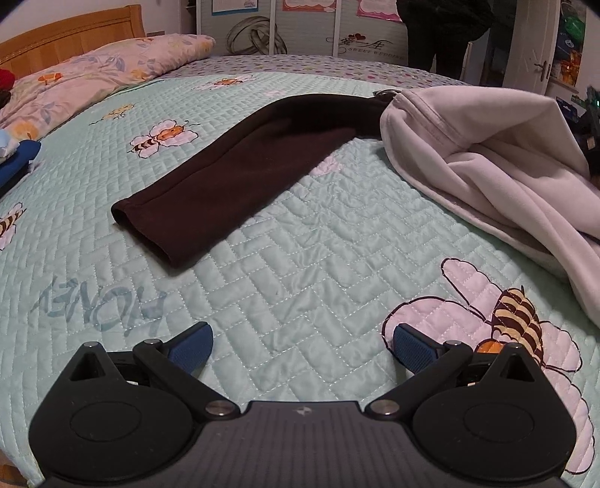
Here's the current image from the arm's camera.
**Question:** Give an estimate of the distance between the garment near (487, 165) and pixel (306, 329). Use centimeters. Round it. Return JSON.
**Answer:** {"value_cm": 23}

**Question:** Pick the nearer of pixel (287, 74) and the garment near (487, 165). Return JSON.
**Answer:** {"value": "garment near (487, 165)"}

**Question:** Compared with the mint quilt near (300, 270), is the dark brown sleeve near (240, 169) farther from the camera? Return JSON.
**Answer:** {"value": true}

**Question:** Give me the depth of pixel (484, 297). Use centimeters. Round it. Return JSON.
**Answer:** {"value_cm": 17}

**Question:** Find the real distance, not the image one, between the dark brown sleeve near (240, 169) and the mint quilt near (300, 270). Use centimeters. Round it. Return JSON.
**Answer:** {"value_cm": 13}

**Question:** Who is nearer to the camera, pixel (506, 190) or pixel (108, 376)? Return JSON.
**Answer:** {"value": "pixel (108, 376)"}

